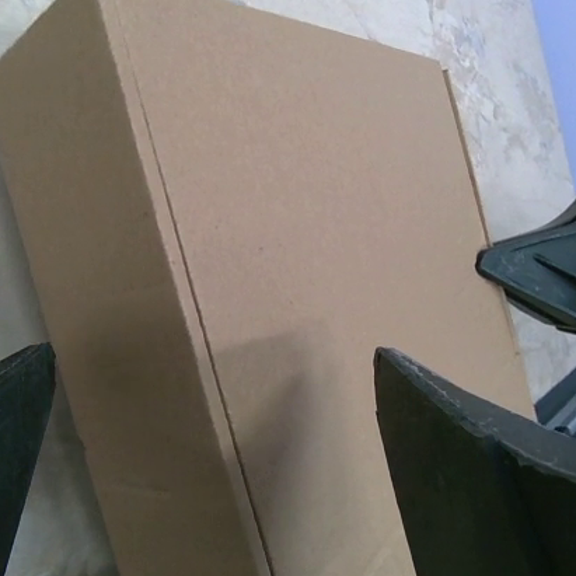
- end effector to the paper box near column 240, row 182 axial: 4.3 cm
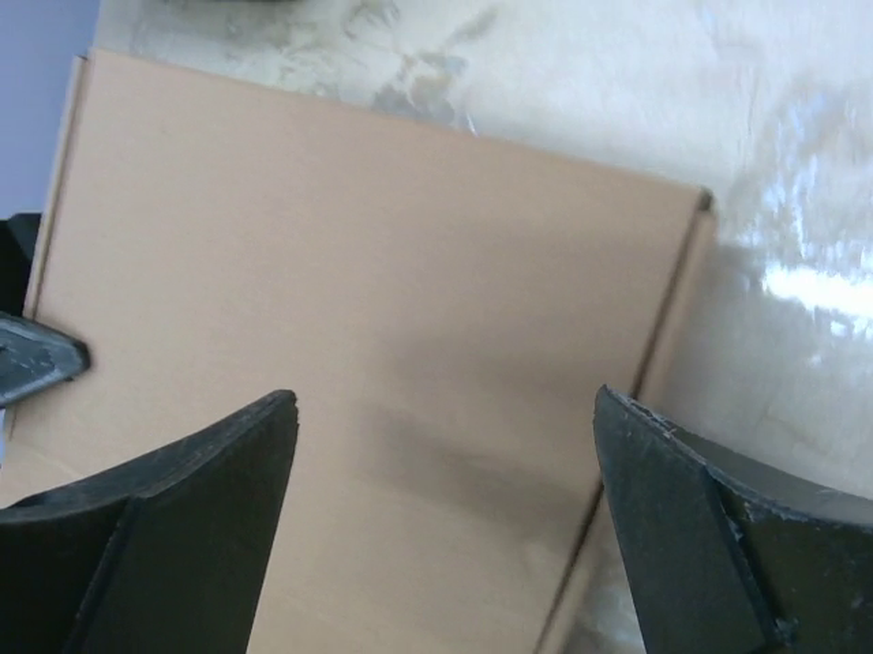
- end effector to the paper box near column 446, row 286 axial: 5.3 cm
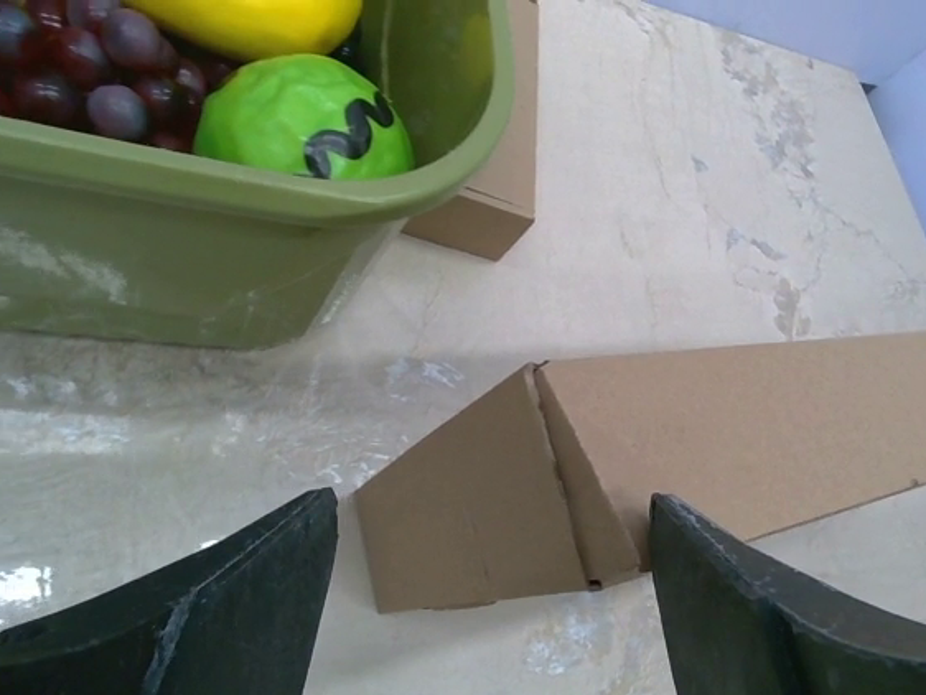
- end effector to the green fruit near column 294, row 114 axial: 13.8 cm
